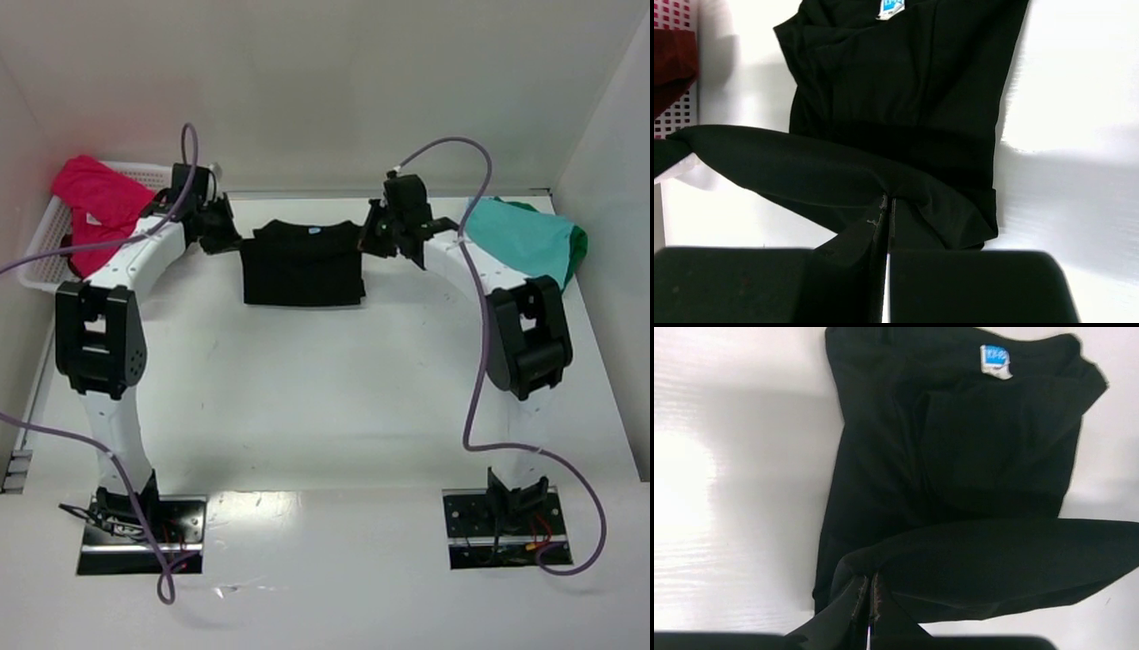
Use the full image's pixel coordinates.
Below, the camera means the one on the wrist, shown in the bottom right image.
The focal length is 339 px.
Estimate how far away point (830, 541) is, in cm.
24.9
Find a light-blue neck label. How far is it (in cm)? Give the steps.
Location: (995, 359)
Opposite edges: (995, 346), (996, 377)
Size in pixels = √((996 − 995)² + (377 − 346)²) = 31 px
Actual size ≈ 2.4 cm
Distance from the camera = focal length × actual size / size in pixels = 339 × 2.4 / 31 = 26.2 cm
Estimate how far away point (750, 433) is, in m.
0.215
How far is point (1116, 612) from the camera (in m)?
0.434
